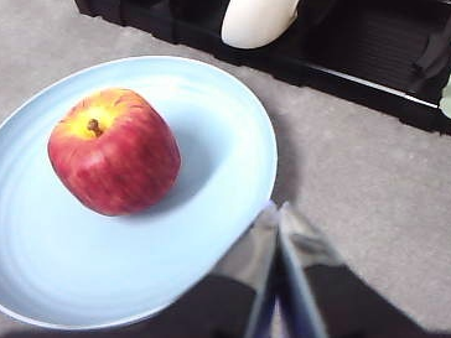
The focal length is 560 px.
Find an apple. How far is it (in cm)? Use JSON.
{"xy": [114, 151], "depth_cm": 30.6}
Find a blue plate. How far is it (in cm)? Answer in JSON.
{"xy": [34, 234], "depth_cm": 35.1}
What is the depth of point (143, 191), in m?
0.323
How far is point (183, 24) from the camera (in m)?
0.442
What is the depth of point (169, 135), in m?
0.340
